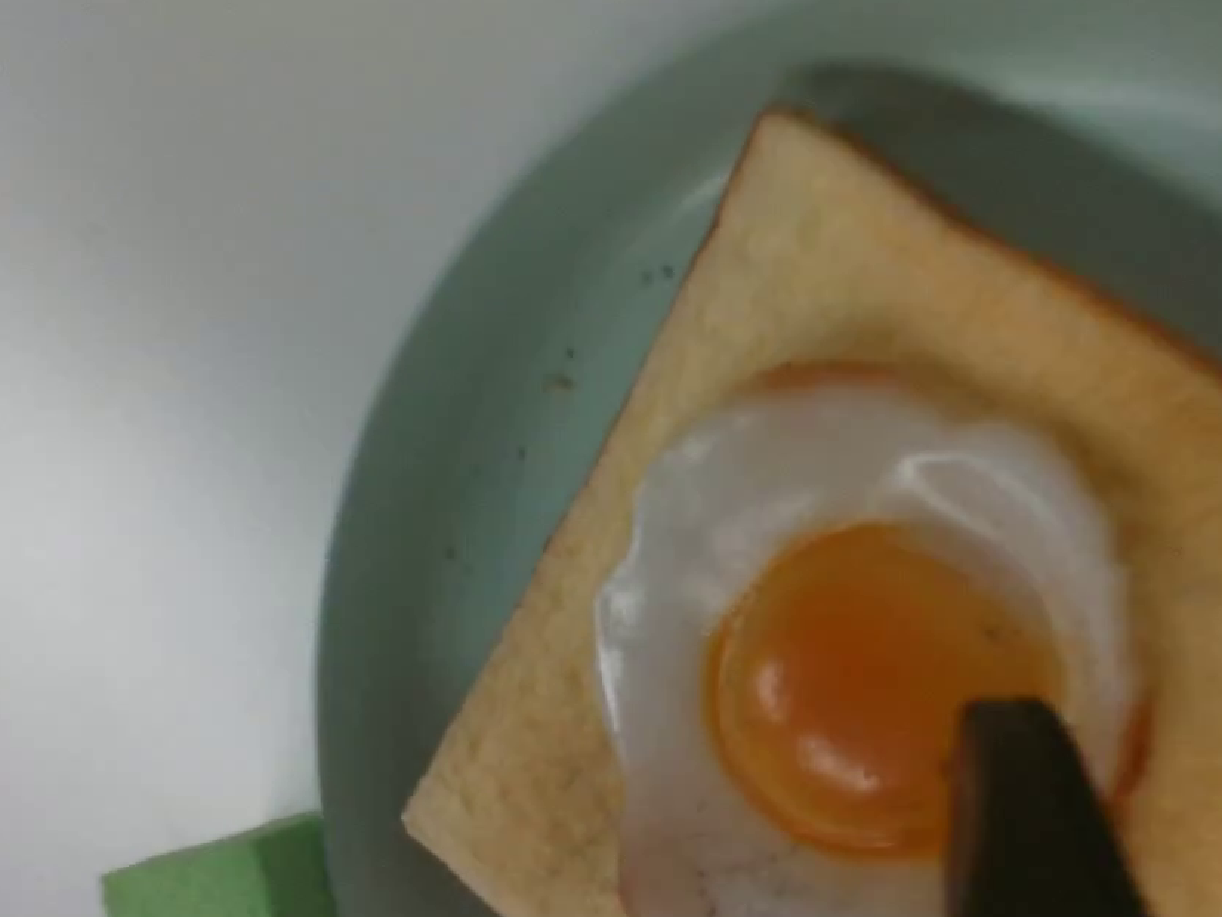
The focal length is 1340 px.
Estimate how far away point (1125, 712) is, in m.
0.143
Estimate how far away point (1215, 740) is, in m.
0.143
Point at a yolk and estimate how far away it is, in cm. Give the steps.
Location: (863, 639)
Opposite edges: (769, 817), (959, 571)
Size in the image = √((959 - 769)² + (817 - 571)²) = 311 px
True size ≈ 3.6 cm
Distance from the camera = focal length · true size / size in the image = 1340 · 3.6 / 311 = 15.5 cm
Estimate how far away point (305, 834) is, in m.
0.195
